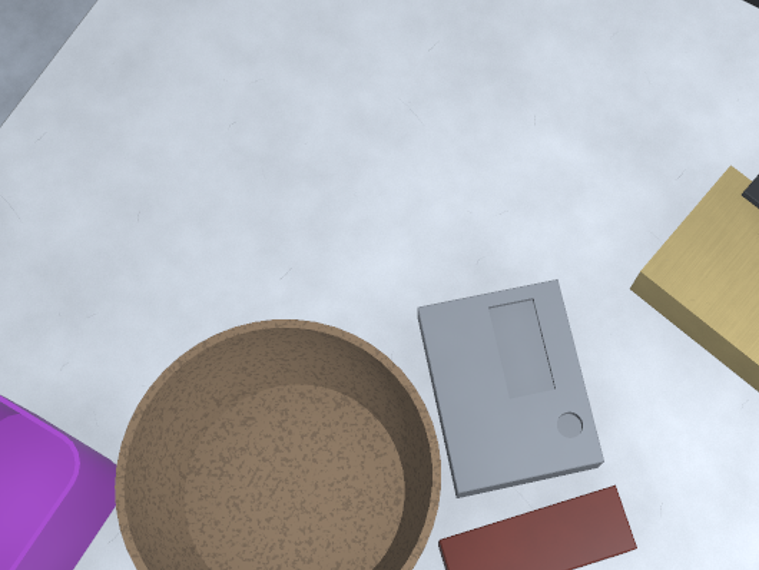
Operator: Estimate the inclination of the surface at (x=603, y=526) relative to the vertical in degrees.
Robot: 90
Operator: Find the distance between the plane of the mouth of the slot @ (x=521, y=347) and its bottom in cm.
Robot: 0.4
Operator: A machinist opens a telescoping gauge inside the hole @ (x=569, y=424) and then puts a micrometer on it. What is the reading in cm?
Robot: 1.4
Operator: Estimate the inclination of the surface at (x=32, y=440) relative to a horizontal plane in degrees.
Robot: 0
